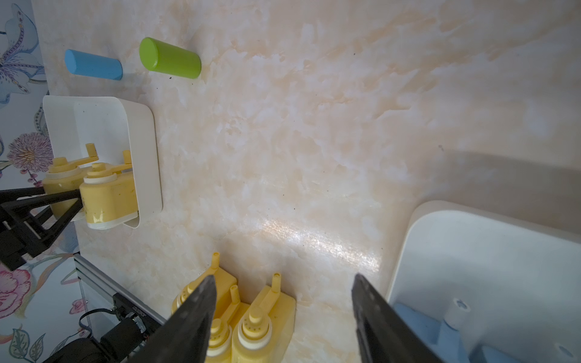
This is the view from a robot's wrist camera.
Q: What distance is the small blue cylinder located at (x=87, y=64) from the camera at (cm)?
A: 28.4
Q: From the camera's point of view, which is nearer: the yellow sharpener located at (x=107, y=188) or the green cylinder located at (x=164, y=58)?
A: green cylinder
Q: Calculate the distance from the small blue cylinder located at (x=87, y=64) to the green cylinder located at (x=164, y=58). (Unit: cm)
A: 17.0
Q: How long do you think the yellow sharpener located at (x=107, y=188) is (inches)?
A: 3.3
